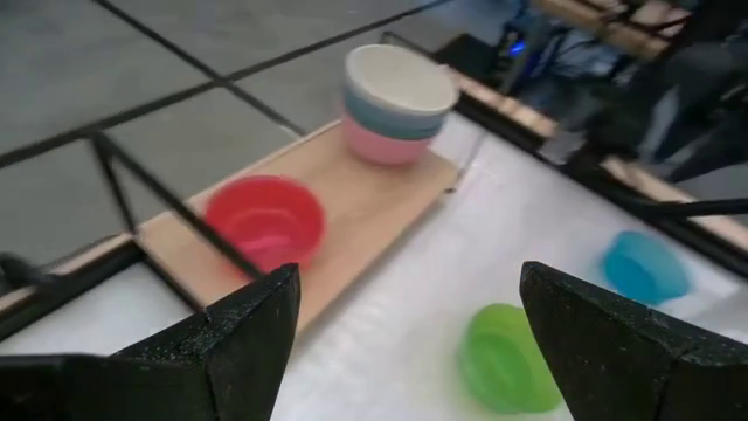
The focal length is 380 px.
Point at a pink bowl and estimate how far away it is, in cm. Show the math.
Pixel: (388, 151)
Edges: (344, 131), (420, 155)
Size in the image = √((420 - 344)² + (155 - 131)²) = 80 px
Actual size ≈ 11.1 cm
Distance from the camera = focal length · actual size / size in the image = 380 · 11.1 / 80 = 52.7 cm
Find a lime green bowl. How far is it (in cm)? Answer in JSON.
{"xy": [507, 375], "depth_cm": 42.9}
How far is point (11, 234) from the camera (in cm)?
124.6
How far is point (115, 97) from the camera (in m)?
1.777
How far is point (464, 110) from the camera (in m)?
0.812
